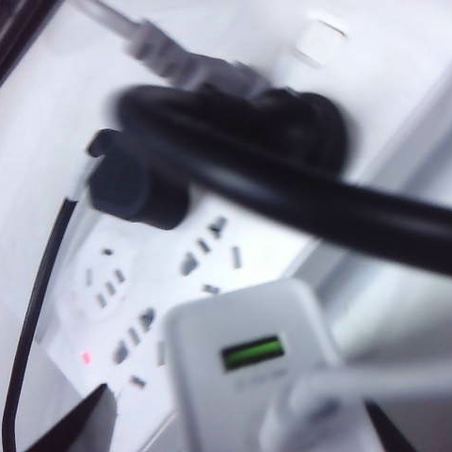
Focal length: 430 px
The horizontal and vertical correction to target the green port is 0.5 cm right and 1.4 cm up.
